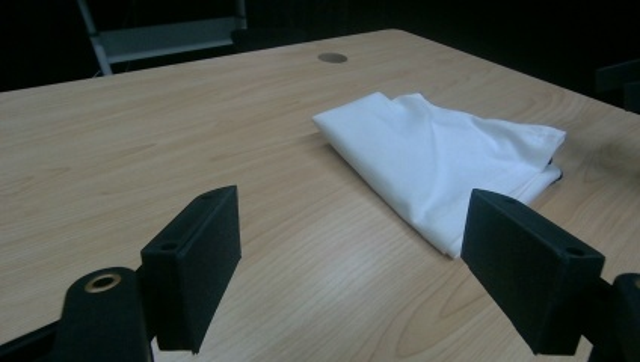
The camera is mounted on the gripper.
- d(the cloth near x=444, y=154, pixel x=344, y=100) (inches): 6.7
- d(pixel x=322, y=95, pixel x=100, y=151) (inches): 10.1
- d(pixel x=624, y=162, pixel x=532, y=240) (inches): 15.7
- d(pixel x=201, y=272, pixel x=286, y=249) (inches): 6.3
